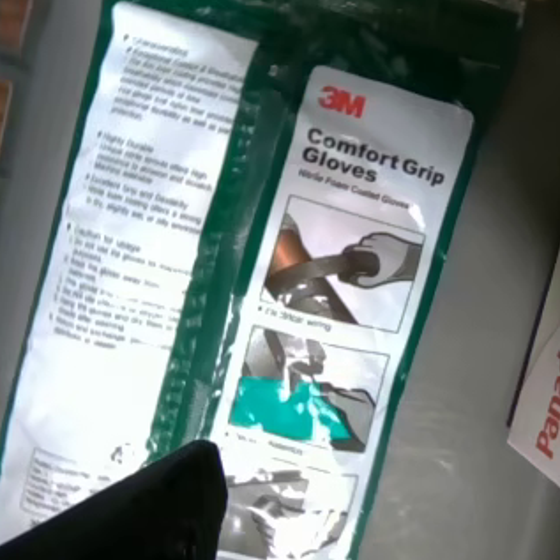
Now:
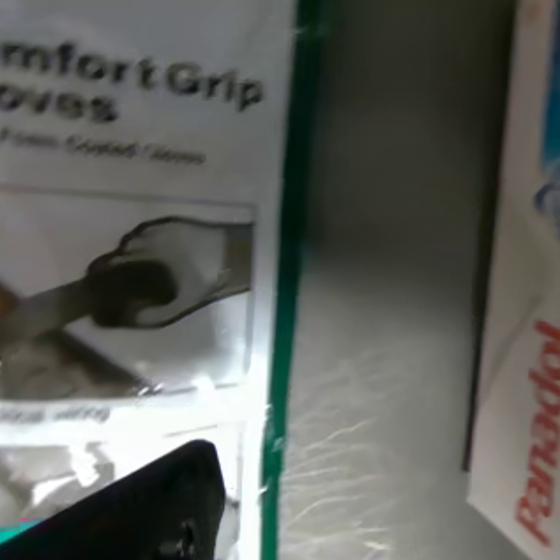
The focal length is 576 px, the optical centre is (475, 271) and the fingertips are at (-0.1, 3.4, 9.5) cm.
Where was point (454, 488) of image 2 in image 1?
[500, 435]
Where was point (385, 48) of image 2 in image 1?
[508, 166]
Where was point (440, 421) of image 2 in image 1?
[500, 392]
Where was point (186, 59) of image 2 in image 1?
[413, 157]
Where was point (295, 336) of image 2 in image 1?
[428, 313]
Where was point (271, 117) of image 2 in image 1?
[444, 191]
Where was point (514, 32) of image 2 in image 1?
out of view
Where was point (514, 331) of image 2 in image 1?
[553, 330]
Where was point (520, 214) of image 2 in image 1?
out of view
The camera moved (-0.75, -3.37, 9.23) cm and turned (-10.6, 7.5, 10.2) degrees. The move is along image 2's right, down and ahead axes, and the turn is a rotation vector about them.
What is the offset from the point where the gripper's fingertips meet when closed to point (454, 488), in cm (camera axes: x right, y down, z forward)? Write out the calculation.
In image 1: (500, 435)
Lens distortion: small
Without the rotation = (500, 435) rotated by (10.6, -7.5, -10.2) degrees = (444, 325)
Disparity in y = 325 − 488 = -163 px
Pixels from centre = 325 − 271 = 54 px
Depth = (focal length × move down − pixels from centre × move ahead) / disparity = (576 × (-3.37) − 54 × 9.23) / (-163) = (-1941.12 − 498.42) / (-163) = -2439.54 / (-163) = 15.0 cm
Right of the camera = (x − centre x) × depth / focal length = (454 − 475) × 15.0 / 576 = -0.5 cm
Down from the camera = (y − centre y) × depth / focal length = (488 − 271) × 15.0 / 576 = 5.7 cm
From the fingertips = (right, down, depth) − fingertips = (-0.5, 5.7, 15.0) − (-0.1, 3.4, 9.5) = (-0.4, 2.3, 5.5) cm
Is that point where the fingertips would close? no
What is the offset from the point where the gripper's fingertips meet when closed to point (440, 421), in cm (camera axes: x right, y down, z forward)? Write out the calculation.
In image 1: (500, 392)
Lens distortion: small
Without the rotation = (500, 392) rotated by (10.6, -7.5, -10.2) degrees = (436, 285)
Disparity in y = 285 − 421 = -136 px
Pixels from centre = 285 − 271 = 14 px
Depth = (focal length × move down − pixels from centre × move ahead) / disparity = (576 × (-3.37) − 14 × 9.23) / (-136) = (-1941.12 − 129.22) / (-136) = -2070.34 / (-136) = 15.2 cm
Right of the camera = (x − centre x) × depth / focal length = (440 − 475) × 15.2 / 576 = -0.9 cm
Down from the camera = (y − centre y) × depth / focal length = (421 − 271) × 15.2 / 576 = 4.0 cm
From the fingertips = (right, down, depth) − fingertips = (-0.9, 4.0, 15.2) − (-0.1, 3.4, 9.5) = (-0.8, 0.6, 5.7) cm
Is that point where the fingertips would close? no
